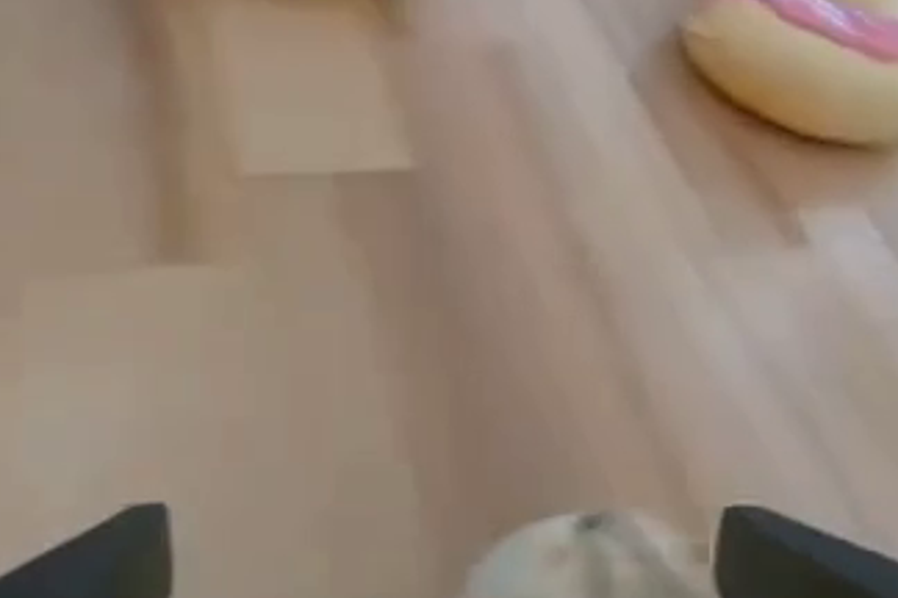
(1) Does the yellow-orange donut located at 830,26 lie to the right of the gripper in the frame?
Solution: yes
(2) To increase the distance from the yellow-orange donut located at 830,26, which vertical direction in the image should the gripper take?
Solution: down
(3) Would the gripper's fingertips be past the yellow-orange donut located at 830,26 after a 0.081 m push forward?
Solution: no
